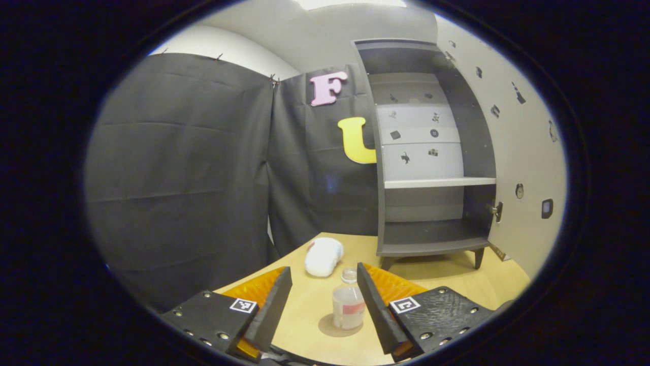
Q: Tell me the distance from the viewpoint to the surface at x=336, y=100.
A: 97.5 centimetres
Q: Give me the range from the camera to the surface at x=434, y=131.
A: 57.3 centimetres
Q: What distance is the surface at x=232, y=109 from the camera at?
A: 85.1 centimetres
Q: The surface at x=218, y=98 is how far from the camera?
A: 74.3 centimetres
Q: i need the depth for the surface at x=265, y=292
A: 8.8 centimetres
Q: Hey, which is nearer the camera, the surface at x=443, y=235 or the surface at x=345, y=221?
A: the surface at x=443, y=235
